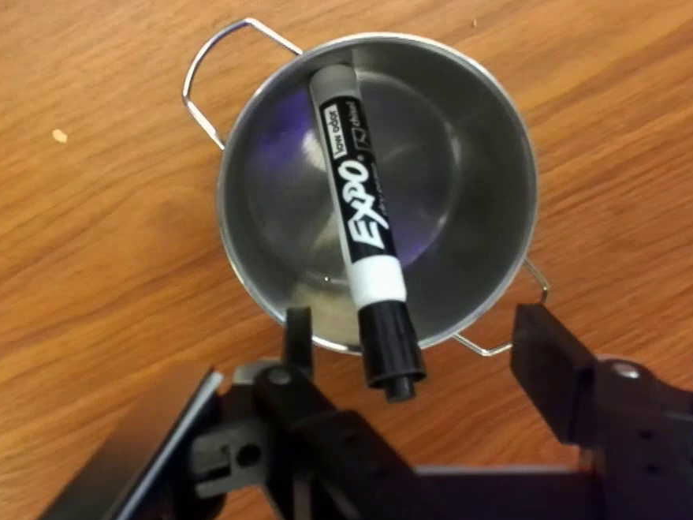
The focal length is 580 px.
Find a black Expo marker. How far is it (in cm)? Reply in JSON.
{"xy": [392, 353], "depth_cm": 17.4}
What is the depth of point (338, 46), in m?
0.163
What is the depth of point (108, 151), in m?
0.236
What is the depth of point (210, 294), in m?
0.253
